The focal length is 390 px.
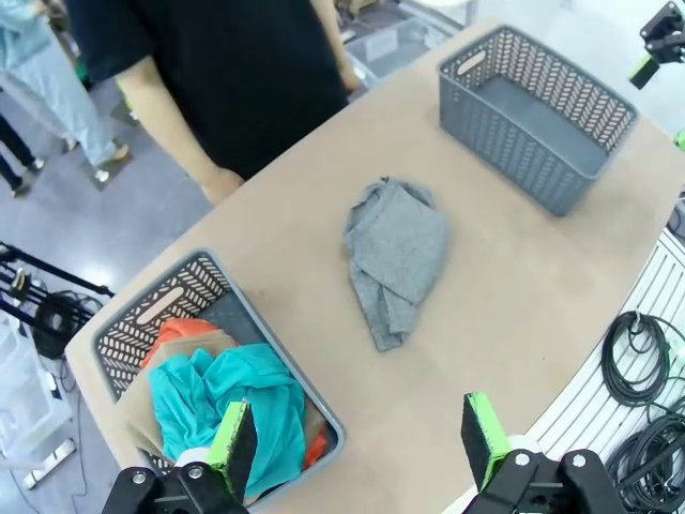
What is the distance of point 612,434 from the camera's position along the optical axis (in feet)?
1.839

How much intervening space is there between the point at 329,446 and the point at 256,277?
0.272m

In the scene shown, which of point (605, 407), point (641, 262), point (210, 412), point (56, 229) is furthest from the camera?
point (56, 229)

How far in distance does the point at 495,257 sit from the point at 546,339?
0.145 metres

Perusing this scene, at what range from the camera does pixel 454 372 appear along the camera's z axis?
0.503 metres

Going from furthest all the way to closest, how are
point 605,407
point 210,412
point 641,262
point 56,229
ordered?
1. point 56,229
2. point 605,407
3. point 641,262
4. point 210,412

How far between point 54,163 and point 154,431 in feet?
8.457

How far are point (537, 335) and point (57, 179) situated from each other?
8.807 ft

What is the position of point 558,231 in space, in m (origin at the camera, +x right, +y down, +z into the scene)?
(0.336, -0.071, 0.555)

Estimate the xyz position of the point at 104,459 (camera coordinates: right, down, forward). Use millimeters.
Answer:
(-1087, 818, 1346)

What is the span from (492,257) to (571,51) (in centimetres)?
193.9

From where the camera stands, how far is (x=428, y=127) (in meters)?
0.647

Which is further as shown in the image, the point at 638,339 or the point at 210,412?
the point at 638,339

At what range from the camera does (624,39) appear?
128.4 centimetres

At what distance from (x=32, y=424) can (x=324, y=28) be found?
210.7 centimetres

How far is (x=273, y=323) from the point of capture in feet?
1.823

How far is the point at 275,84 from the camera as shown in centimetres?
61.8

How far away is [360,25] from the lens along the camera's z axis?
218.7 cm

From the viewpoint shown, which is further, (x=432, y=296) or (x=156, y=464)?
(x=432, y=296)

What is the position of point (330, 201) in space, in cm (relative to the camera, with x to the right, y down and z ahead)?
(-2.9, -12.0, 61.4)

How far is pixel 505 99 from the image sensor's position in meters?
0.652

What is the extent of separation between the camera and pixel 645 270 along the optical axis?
25.77 inches

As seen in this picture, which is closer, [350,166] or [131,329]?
[131,329]
